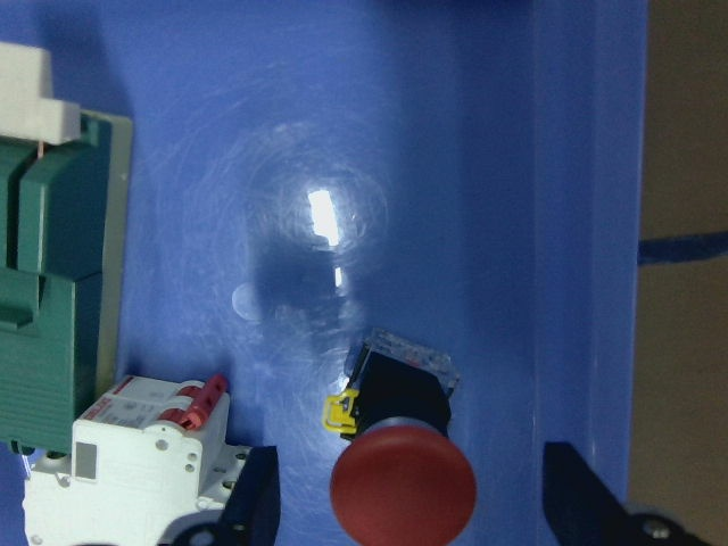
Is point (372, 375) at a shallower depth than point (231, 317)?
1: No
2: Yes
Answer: 2
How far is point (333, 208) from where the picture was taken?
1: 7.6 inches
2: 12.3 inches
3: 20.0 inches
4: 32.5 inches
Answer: 1
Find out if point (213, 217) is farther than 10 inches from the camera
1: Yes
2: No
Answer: 2
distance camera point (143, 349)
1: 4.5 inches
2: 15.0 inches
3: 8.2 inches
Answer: 3
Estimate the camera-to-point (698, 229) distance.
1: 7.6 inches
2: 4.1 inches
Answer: 1
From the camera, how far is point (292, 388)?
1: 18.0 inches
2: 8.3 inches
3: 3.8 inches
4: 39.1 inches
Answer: 2
